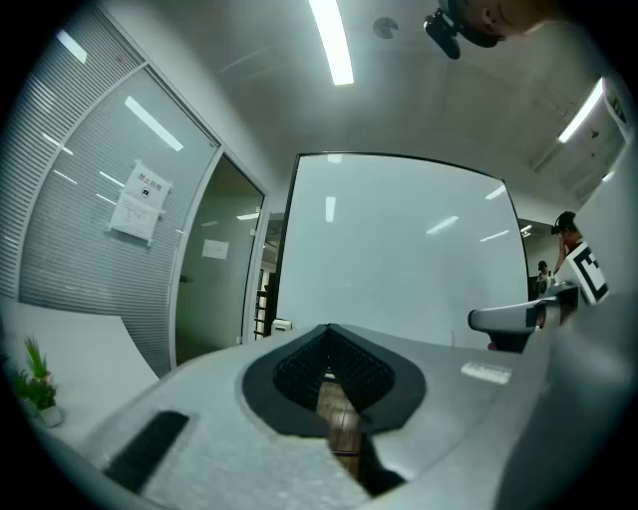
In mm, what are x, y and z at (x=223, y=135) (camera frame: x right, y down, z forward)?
(-999, -1220, 1147)

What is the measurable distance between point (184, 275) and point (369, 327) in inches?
57.59

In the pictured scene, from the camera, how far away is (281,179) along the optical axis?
7.365ft

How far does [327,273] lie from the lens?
1.664 ft

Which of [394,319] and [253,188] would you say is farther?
[253,188]

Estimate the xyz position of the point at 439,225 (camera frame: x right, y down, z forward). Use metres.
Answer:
(0.455, -0.110, 0.488)

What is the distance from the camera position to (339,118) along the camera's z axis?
1504mm

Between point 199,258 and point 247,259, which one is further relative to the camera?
point 247,259

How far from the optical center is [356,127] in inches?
62.26

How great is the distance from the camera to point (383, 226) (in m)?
0.516

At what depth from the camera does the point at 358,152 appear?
60.8cm

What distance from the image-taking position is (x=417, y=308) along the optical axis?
0.440 m

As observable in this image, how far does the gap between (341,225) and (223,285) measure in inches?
62.09

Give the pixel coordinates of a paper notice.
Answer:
[141, 204]

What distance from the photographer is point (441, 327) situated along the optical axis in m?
0.410

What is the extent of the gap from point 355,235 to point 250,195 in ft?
5.801

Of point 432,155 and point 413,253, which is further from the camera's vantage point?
point 432,155

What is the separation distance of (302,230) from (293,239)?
4.7 centimetres
